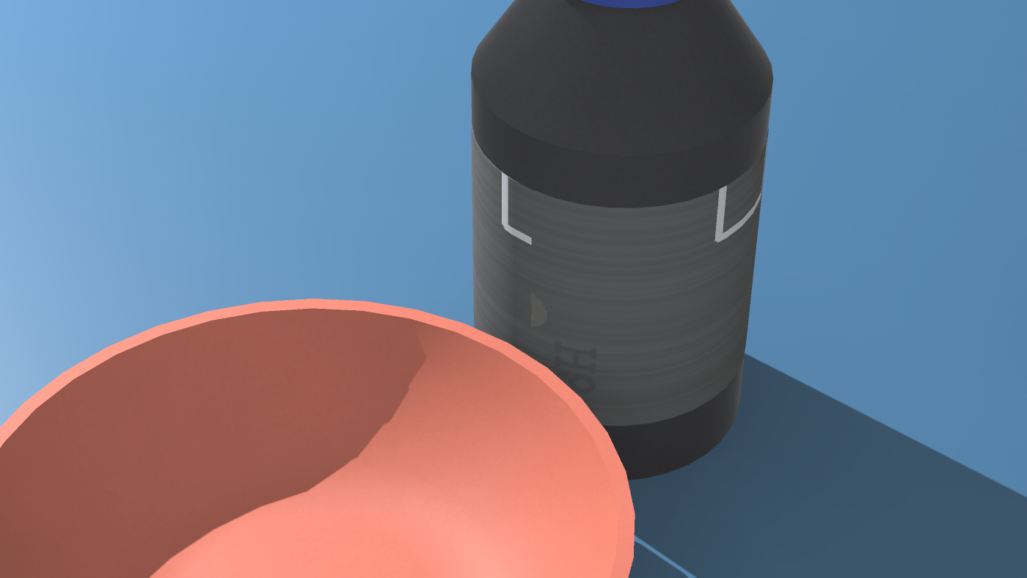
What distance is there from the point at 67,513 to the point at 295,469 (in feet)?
0.147

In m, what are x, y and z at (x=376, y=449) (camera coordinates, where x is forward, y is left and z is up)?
(0.371, 0.027, -0.031)

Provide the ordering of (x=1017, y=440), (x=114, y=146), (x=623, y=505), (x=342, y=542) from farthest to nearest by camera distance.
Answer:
(x=114, y=146)
(x=1017, y=440)
(x=342, y=542)
(x=623, y=505)

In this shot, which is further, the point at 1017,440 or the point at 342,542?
the point at 1017,440

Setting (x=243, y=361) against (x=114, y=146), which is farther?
(x=114, y=146)

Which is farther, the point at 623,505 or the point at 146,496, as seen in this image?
the point at 146,496

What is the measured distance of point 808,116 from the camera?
477 mm

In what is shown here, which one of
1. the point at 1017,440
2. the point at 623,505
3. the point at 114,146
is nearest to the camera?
the point at 623,505

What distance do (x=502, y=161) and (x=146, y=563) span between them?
0.328 ft

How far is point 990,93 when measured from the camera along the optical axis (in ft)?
1.591

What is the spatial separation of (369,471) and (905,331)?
12.4 centimetres

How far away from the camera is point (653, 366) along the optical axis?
0.358m

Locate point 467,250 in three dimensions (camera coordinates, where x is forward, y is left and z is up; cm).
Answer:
(43.4, 1.0, 0.9)

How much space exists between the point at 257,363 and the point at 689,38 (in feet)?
0.357

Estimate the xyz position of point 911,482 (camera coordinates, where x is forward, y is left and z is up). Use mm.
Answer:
(376, -79, -38)

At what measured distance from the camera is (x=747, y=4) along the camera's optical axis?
0.519 m

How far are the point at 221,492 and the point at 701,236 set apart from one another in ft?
0.345

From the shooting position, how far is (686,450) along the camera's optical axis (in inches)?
14.83

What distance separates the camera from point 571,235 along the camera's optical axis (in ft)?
1.114

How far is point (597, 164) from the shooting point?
0.329m

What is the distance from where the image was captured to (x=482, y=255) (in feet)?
1.189

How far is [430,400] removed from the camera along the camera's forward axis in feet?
1.212

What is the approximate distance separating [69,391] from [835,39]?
0.242 metres
